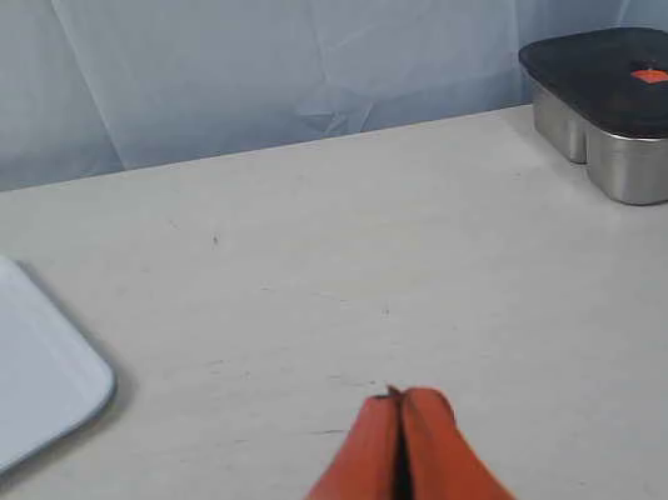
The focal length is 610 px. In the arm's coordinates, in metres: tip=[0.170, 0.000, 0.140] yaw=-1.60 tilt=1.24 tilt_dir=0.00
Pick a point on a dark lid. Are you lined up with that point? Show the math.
Dark lid: at (649, 110)
Where the gripper would land if it went straight down: below the picture
Error right in the picture ~ 0.181 m
Error up in the picture ~ 0.364 m
Picture right, in the arm's axes = (cos(yaw), sin(yaw)) = (cos(-1.60), sin(-1.60)) = (-0.029, -1.000)
Picture up, in the arm's axes = (-sin(yaw), cos(yaw)) = (1.000, -0.029)
Move = error right * picture right + error up * picture up = 0.181 * (-0.029, -1.000) + 0.364 * (1.000, -0.029) = (0.359, -0.192) m
New position = tip + move = (0.170, 0.000) + (0.359, -0.192) = (0.529, -0.192) m
Distance to move = sqrt(0.359**2 + (-0.192)**2) = 0.407 m
Lined up (within 0.02 m)? 0.407 >= 0.02, so no
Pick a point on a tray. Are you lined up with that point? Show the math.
Tray: at (44, 383)
Where the gripper would land if it went straight down: below the picture
Error right in the picture ~ -0.233 m
Error up in the picture ~ 0.187 m
Picture right, in the arm's axes = (cos(yaw), sin(yaw)) = (cos(-1.60), sin(-1.60)) = (-0.029, -1.000)
Picture up, in the arm's axes = (-sin(yaw), cos(yaw)) = (1.000, -0.029)
Move = error right * picture right + error up * picture up = -0.233 * (-0.029, -1.000) + 0.187 * (1.000, -0.029) = (0.194, 0.228) m
New position = tip + move = (0.170, 0.000) + (0.194, 0.228) = (0.364, 0.228) m
Distance to move = sqrt(0.194**2 + 0.228**2) = 0.299 m
Lined up (within 0.02 m)? 0.299 >= 0.02, so no
